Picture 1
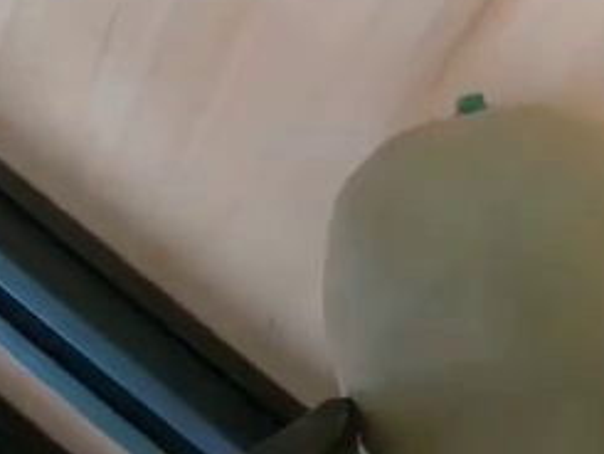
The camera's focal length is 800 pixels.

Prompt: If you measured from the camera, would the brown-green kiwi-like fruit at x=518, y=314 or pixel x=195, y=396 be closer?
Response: The brown-green kiwi-like fruit at x=518, y=314.

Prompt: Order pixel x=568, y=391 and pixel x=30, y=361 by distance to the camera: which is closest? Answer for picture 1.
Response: Pixel x=568, y=391.

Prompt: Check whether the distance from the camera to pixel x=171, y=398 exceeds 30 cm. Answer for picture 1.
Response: No.

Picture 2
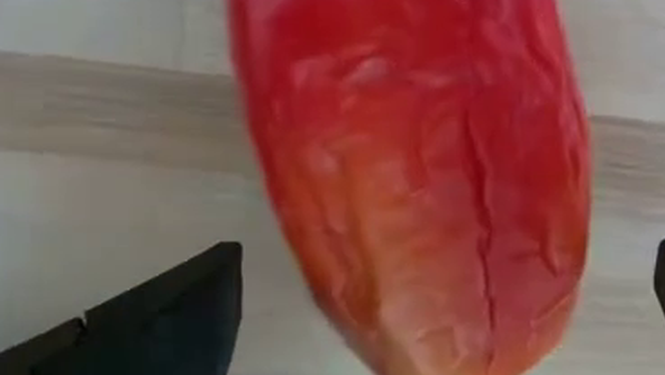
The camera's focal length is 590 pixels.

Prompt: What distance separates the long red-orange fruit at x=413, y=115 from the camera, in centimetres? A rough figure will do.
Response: Approx. 8 cm.

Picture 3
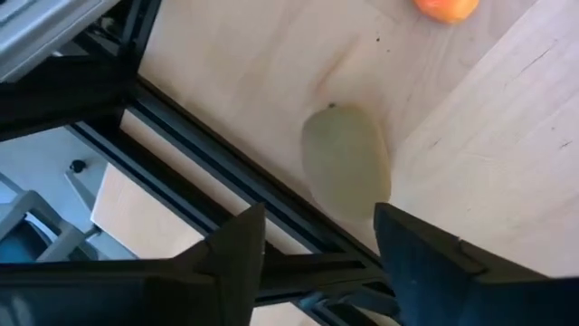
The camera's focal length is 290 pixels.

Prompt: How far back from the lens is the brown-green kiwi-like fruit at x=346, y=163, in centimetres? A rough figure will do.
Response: Approx. 16 cm.

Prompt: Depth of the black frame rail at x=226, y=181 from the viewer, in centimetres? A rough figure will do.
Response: Approx. 21 cm.

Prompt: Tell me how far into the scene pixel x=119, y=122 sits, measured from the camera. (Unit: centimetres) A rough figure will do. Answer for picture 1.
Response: Approx. 16 cm.

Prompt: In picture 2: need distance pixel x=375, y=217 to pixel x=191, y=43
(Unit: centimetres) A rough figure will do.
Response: Approx. 7 cm.

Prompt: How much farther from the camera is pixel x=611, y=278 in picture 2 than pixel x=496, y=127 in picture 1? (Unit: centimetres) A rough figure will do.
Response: 5 cm.

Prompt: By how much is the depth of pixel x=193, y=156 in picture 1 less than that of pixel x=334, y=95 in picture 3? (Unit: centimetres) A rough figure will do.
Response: 3 cm.

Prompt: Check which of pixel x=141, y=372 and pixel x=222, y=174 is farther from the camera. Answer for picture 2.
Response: Pixel x=222, y=174.

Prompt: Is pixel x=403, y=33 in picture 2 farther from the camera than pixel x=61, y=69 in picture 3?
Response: No.

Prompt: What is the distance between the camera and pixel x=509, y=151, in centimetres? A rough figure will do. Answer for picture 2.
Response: Approx. 8 cm.

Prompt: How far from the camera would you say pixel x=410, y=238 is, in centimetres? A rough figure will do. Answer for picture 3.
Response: Approx. 8 cm.

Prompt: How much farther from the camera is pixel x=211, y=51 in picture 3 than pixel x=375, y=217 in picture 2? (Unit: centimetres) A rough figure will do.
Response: 11 cm.

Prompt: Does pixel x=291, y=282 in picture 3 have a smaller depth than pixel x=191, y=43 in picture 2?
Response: No.

